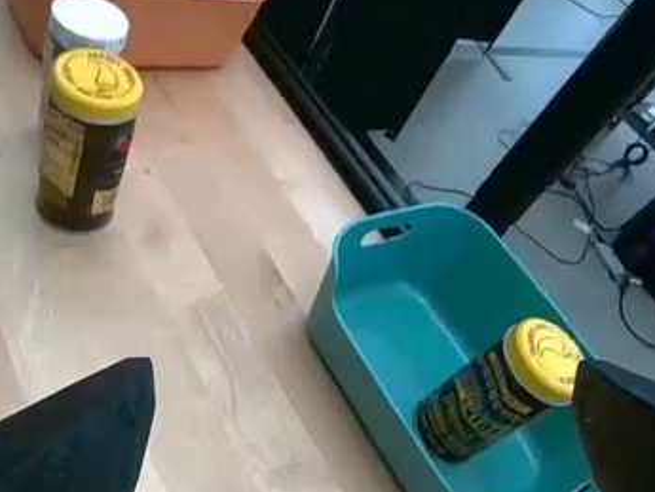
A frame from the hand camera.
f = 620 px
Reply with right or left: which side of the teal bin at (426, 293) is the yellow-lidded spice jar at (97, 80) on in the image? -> left
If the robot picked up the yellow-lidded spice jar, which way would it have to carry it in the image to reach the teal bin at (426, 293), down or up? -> down
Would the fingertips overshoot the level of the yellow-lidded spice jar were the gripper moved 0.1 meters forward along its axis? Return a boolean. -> false
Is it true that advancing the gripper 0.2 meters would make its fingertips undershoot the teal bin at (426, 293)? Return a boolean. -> true
